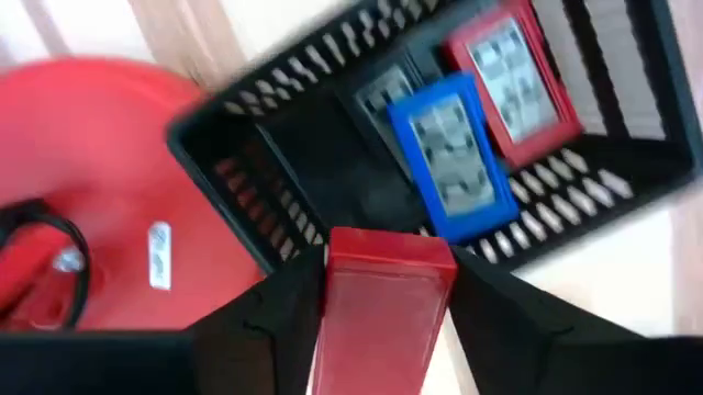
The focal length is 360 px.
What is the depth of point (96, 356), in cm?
3.5
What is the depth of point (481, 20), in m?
0.14
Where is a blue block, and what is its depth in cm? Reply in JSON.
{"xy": [450, 154], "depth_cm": 14.5}
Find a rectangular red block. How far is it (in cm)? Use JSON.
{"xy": [387, 307], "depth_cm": 9.2}
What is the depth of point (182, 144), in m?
0.12
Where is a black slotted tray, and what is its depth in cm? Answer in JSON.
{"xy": [264, 143], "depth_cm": 16.6}
